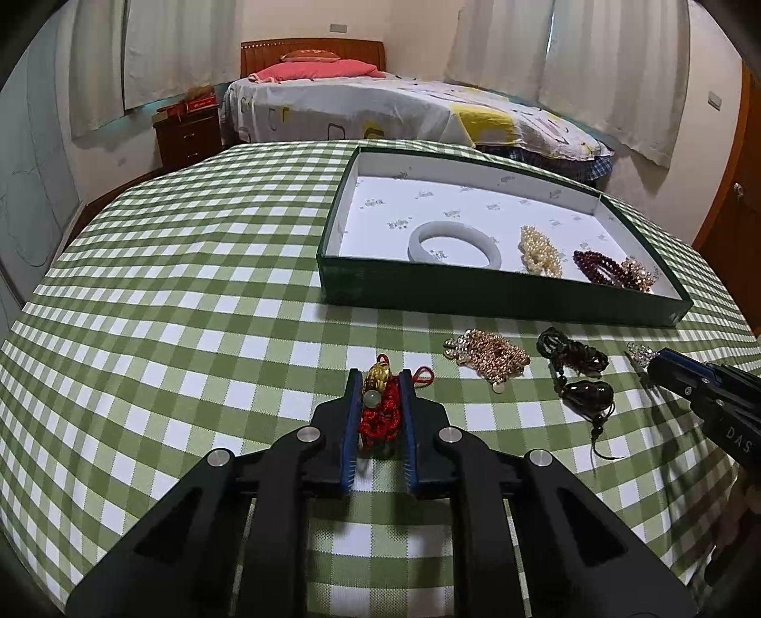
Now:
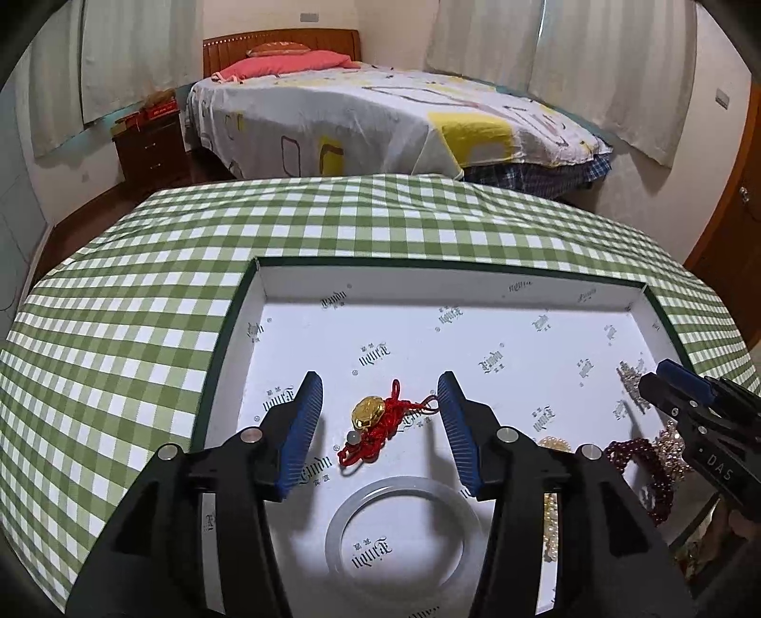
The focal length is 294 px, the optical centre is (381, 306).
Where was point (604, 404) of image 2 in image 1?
[571, 240]
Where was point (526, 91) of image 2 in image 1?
[536, 101]
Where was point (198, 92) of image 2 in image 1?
[236, 90]
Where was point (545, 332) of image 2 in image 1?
[526, 205]
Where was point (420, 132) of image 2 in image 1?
[444, 116]
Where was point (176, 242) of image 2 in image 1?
[280, 156]
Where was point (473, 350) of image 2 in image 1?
[481, 201]
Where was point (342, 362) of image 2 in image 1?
[409, 194]
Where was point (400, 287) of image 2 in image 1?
[438, 170]
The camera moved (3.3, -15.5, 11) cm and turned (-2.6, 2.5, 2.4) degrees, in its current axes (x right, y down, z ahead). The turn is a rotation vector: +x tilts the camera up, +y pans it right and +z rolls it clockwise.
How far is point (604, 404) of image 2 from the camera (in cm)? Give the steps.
In image 1: (571, 240)
Lens distortion: too large to triangulate
Estimated depth ≈ 14.8 cm
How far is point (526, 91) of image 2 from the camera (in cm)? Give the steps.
In image 1: (536, 101)
Lens distortion: too large to triangulate
Estimated depth ≈ 117.8 cm
